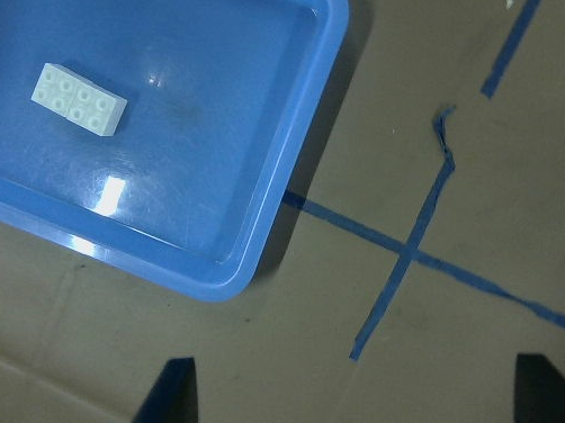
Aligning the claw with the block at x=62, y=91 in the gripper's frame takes 21 centimetres left and 10 centimetres up.
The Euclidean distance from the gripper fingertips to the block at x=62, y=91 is 35 centimetres.
